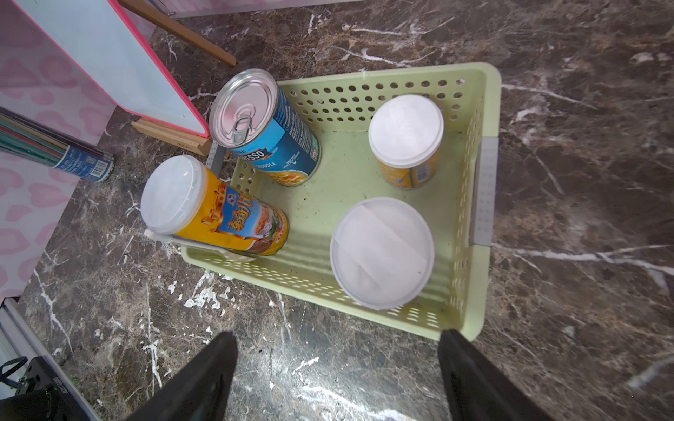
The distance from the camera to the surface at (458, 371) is 0.080 meters.
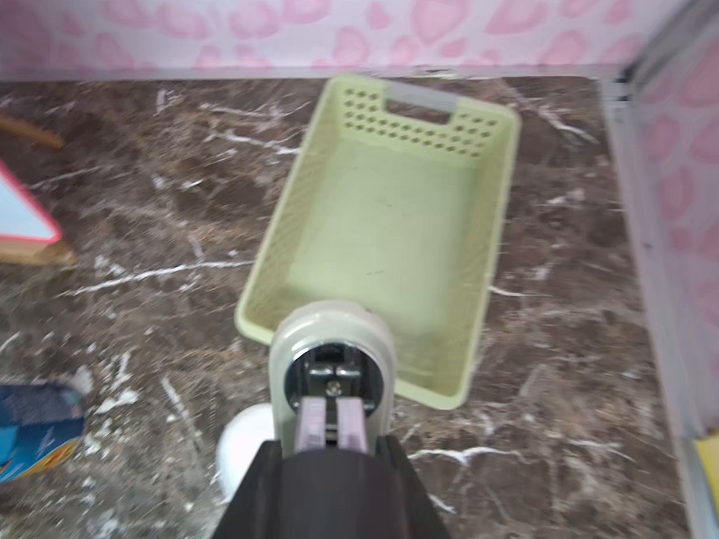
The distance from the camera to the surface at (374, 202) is 0.421 meters.
